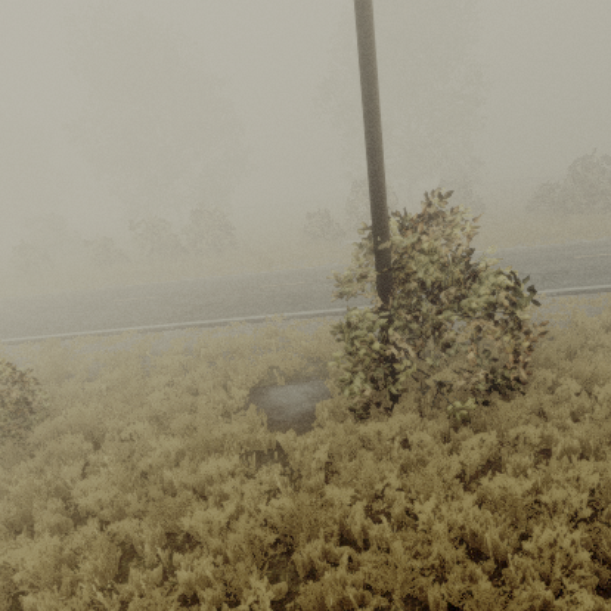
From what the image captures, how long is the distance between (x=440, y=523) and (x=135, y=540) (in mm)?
3866

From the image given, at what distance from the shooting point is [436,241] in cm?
717

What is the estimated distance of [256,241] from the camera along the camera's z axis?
31.9 meters

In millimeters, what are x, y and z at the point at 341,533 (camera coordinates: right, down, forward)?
(473, 2964, 5814)

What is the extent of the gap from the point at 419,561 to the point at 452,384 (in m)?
3.98

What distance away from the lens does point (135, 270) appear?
26444 millimetres

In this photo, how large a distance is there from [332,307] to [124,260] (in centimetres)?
1849

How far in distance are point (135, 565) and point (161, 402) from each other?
408cm

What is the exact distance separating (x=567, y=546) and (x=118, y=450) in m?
7.05

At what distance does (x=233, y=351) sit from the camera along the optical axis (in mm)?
12200

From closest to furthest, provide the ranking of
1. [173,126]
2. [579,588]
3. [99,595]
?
[579,588] → [99,595] → [173,126]

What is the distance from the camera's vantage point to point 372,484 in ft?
21.2

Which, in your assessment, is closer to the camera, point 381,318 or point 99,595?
point 99,595

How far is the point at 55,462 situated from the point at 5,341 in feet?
32.7

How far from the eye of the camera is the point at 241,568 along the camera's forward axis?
4940mm

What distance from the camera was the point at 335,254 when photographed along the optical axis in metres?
24.7

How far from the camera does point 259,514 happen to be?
6.01 meters

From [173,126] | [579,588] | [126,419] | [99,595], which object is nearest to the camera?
[579,588]

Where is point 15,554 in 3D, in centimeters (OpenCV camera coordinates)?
(-339, 294, 556)

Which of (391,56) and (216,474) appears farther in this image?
(391,56)

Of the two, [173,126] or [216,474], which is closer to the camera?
[216,474]
